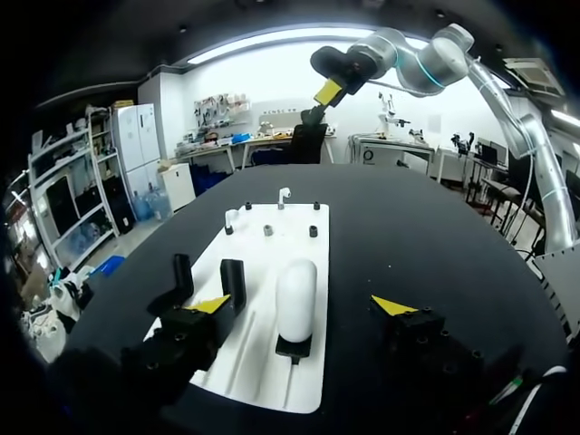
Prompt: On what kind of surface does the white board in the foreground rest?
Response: It rests on a dark, smooth tabletop.

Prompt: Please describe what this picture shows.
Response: A wide-angle view shows a dark table holding a white board with a rounded white object and small dark parts, with black grippers bearing yellow tips nearby, a robotic arm overhead, and a workshop with shelves and desks in the background.

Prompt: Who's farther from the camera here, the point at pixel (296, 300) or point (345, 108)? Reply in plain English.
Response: I think point (345, 108).

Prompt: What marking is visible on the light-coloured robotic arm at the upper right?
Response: Light blue curved bands

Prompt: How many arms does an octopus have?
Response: An octopus has eight arms.

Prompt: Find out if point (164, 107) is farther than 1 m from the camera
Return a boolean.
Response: True

